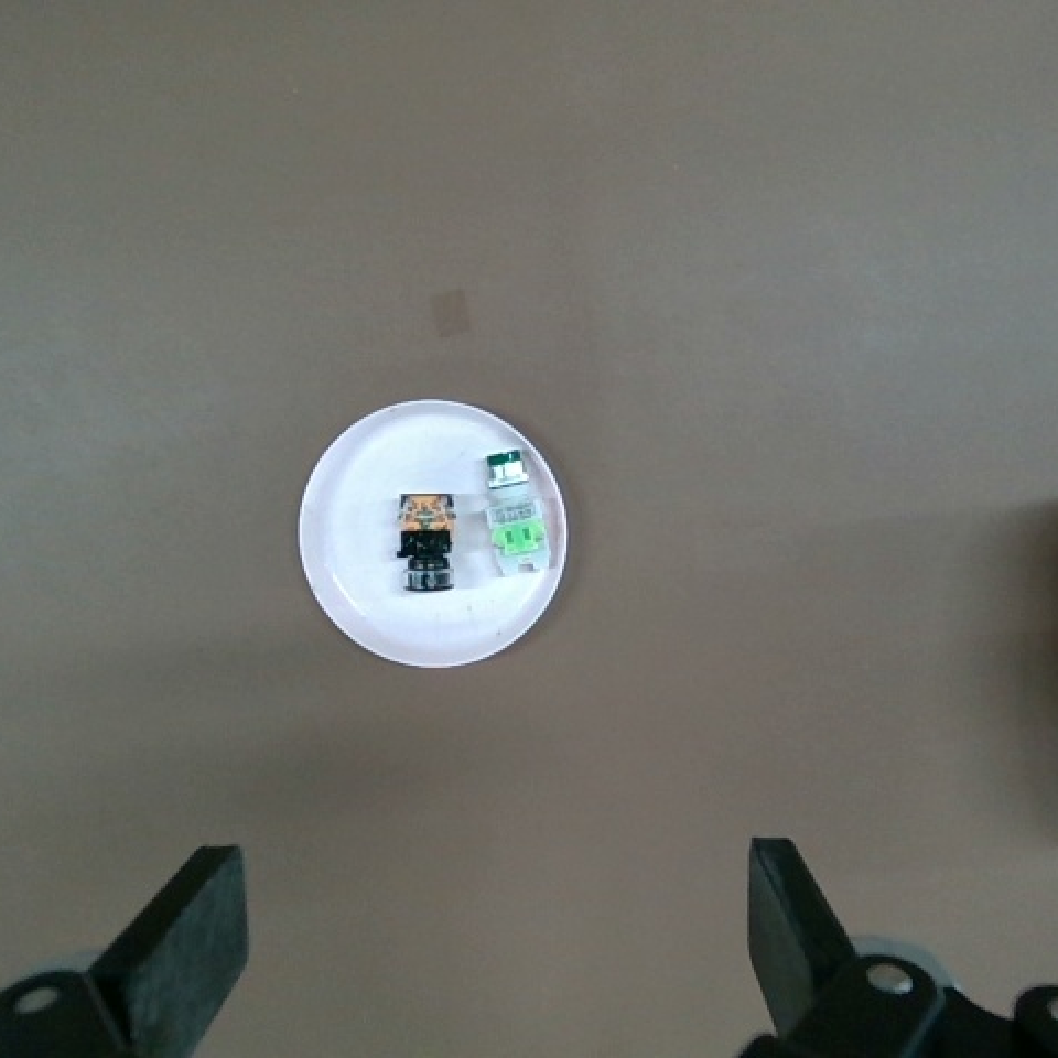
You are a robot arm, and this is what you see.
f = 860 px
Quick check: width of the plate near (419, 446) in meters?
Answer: 0.185 m.
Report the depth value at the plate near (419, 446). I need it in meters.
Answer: 0.597 m.
